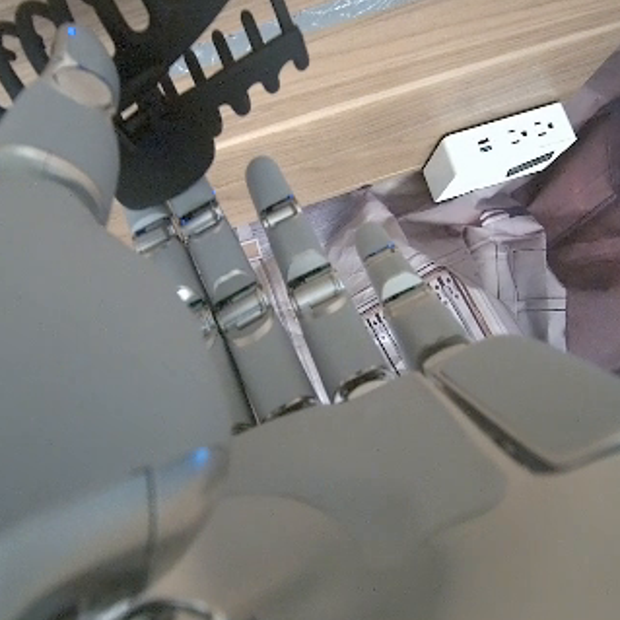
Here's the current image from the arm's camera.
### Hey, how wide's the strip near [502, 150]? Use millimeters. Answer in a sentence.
The strip near [502, 150] is approximately 68 mm in width.

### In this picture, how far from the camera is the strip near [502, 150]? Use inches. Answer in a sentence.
The strip near [502, 150] appears at a camera distance of 18.6 in.

